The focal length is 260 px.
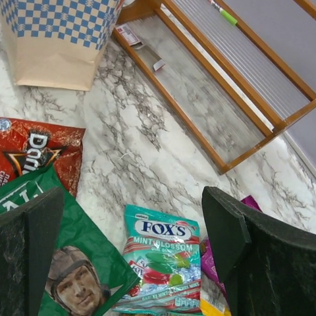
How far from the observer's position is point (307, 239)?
0.240ft

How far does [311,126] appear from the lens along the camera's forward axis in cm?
63.3

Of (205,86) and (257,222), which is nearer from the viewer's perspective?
(257,222)

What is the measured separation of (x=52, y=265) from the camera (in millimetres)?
369

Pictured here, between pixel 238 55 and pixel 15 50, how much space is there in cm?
41.7

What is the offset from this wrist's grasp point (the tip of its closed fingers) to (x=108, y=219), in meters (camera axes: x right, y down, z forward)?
(-0.073, 0.089, 0.300)

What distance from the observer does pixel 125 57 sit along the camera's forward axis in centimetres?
63.9

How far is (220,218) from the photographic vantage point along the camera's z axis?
0.118 m

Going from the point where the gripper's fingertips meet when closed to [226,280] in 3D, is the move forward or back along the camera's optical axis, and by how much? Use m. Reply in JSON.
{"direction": "back", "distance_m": 0.039}

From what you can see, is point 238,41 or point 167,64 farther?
point 167,64

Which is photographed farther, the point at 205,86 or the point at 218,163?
the point at 205,86

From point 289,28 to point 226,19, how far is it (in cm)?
14.0

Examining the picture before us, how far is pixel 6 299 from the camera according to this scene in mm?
81

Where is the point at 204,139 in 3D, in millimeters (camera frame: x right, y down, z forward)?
(98, -40, 557)

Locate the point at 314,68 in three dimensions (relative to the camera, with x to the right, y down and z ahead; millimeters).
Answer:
(329, -189, 558)

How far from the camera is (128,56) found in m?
0.643

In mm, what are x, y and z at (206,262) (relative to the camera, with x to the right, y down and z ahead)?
(76, 165, 411)

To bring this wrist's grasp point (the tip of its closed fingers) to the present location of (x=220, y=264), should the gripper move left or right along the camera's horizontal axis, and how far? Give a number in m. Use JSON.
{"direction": "right", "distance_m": 0.043}

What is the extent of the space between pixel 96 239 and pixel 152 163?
0.194 m

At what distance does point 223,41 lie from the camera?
526 mm

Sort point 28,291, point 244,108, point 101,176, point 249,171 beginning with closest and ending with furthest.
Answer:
point 28,291 < point 101,176 < point 249,171 < point 244,108

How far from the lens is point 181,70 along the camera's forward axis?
673 millimetres

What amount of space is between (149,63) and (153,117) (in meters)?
0.160

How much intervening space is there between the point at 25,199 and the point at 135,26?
54.5 cm

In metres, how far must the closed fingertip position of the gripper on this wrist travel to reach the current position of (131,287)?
0.277

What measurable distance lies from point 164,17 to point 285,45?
0.339 meters

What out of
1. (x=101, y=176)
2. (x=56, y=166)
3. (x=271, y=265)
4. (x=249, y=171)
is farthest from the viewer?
(x=249, y=171)
